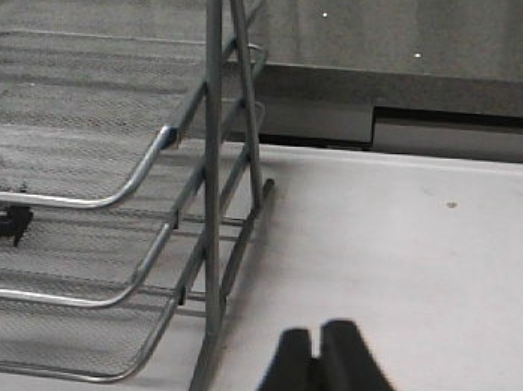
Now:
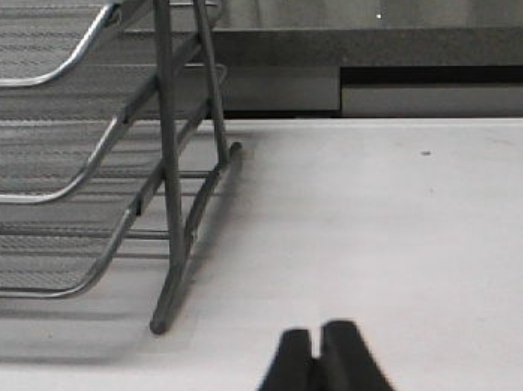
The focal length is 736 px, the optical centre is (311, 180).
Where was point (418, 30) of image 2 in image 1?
[455, 79]
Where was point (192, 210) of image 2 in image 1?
[228, 268]
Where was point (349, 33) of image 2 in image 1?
[386, 76]
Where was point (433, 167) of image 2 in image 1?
[458, 223]
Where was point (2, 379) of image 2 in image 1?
out of view
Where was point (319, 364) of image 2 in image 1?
on the gripper
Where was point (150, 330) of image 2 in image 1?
out of view
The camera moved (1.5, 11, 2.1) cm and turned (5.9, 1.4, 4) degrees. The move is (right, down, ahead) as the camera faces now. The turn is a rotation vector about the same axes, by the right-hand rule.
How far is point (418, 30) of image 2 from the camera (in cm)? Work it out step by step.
Same point in image 1: (455, 79)
Lens distortion: small
With the camera's turn undone = (455, 79) rotated by (-5.9, -1.4, -4) degrees = (430, 147)
Parallax in y = 147 - 30 = 117 px
Pixels from centre = 147 - 180 = -33 px
Depth = (focal length * move down - pixels from centre * move ahead) / parallax = (736 * 11 - (-33) * 2.1) / 117 = (8096 - (-69.3)) / 117 = 8165.3 / 117 = 69.8 cm
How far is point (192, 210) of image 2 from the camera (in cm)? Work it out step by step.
Same point in image 1: (228, 268)
Lens distortion: small
With the camera's turn undone = (228, 268) rotated by (-5.9, -1.4, -4) degrees = (217, 353)
Parallax in y = 353 - 210 = 143 px
Pixels from centre = 353 - 180 = 173 px
Depth = (focal length * move down - pixels from centre * move ahead) / parallax = (736 * 11 - 173 * 2.1) / 143 = (8096 - 363.3) / 143 = 7732.7 / 143 = 54.1 cm
